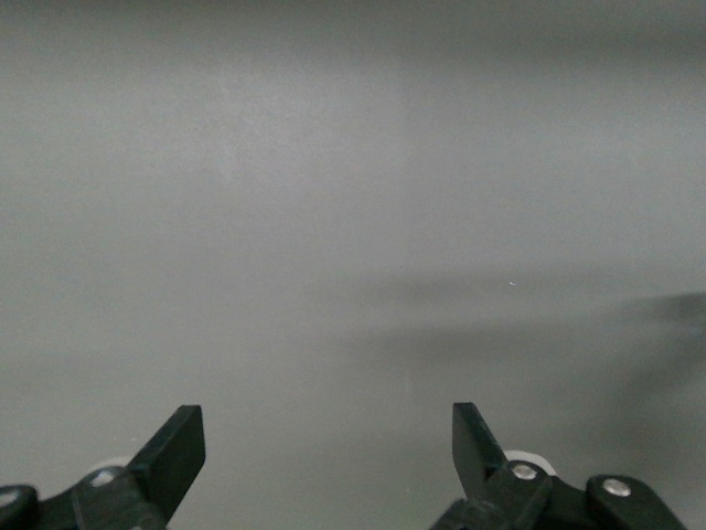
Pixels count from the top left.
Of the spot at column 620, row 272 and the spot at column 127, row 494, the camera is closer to the spot at column 127, row 494.
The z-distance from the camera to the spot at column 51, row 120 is 50 cm.
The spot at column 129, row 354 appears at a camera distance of 56 cm.
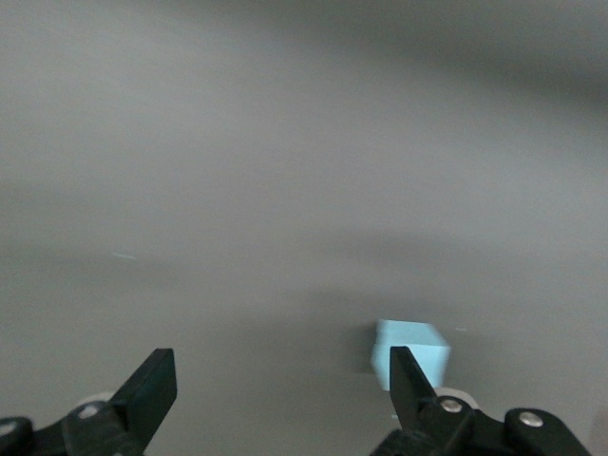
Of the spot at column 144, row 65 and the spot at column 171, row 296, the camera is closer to the spot at column 144, row 65.
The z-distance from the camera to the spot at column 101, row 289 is 43 cm.
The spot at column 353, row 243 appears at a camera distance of 44 cm.
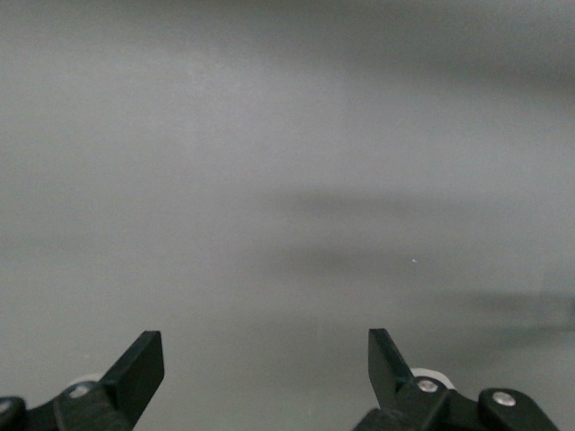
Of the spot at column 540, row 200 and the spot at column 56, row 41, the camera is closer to the spot at column 56, row 41.
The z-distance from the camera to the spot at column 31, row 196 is 51 cm.
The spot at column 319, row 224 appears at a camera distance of 53 cm.
